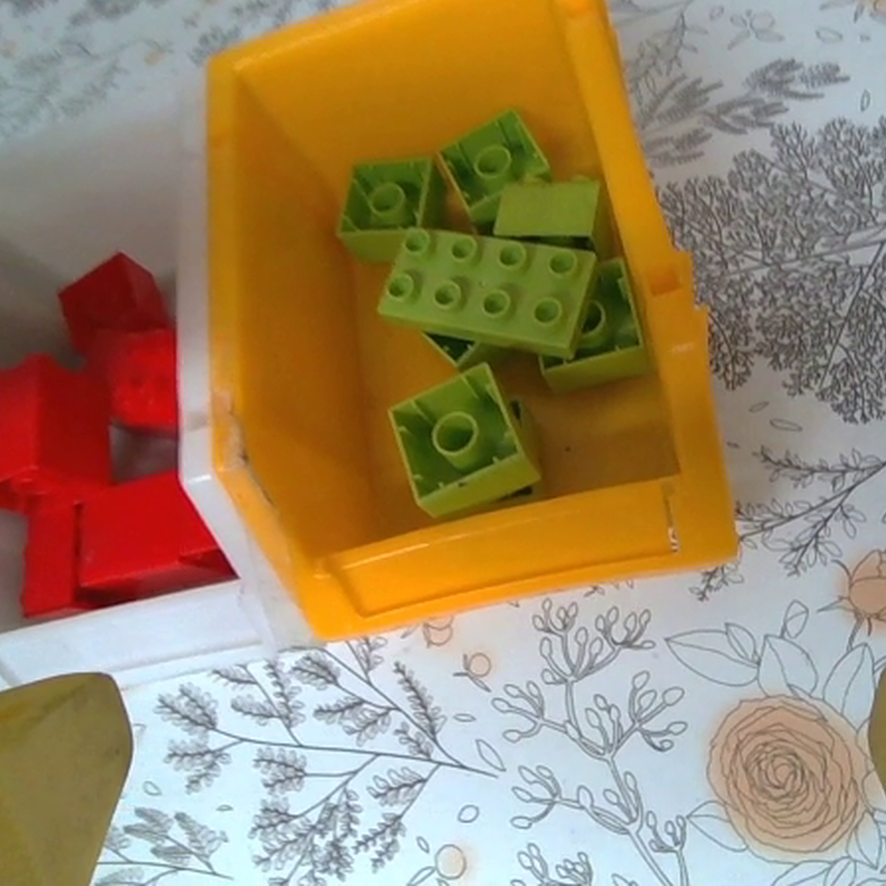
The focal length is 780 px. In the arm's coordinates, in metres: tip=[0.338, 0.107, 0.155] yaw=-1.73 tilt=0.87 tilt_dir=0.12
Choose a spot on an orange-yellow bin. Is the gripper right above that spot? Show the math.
Orange-yellow bin: pixel (505, 532)
Spot straight below the gripper: (653, 712)
Error right in the picture ≈ -0.028 m
Error up in the picture ≈ 0.045 m
Picture right, in the arm's axes = (cos(yaw), sin(yaw)) = (cos(-1.73), sin(-1.73)) = (-0.159, -0.987)
Picture up, in the arm's axes = (-sin(yaw), cos(yaw)) = (0.987, -0.159)
Move = error right × picture right + error up × picture up = -0.028 × (-0.159, -0.987) + 0.045 × (0.987, -0.159) = (0.049, 0.020) m
Goal = tip + move = (0.338, 0.107) + (0.049, 0.020) = (0.387, 0.127) m
Length of the move = √(0.049² + 0.020²) = 0.053 m
Lined up (within 0.02 m)? 0.053 ≥ 0.02, so no
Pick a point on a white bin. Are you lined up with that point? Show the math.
White bin: pixel (111, 633)
Spot straight below the gripper: (653, 712)
Error right in the picture ≈ -0.152 m
Error up in the picture ≈ 0.025 m
Picture right, in the arm's axes = (cos(yaw), sin(yaw)) = (cos(-1.73), sin(-1.73)) = (-0.159, -0.987)
Picture up, in the arm's axes = (-sin(yaw), cos(yaw)) = (0.987, -0.159)
Move = error right × picture right + error up × picture up = -0.152 × (-0.159, -0.987) + 0.025 × (0.987, -0.159) = (0.049, 0.146) m
Goal = tip + move = (0.338, 0.107) + (0.049, 0.146) = (0.387, 0.253) m
Length of the move = √(0.049² + 0.146²) = 0.154 m
Lined up (within 0.02 m)? 0.154 ≥ 0.02, so no
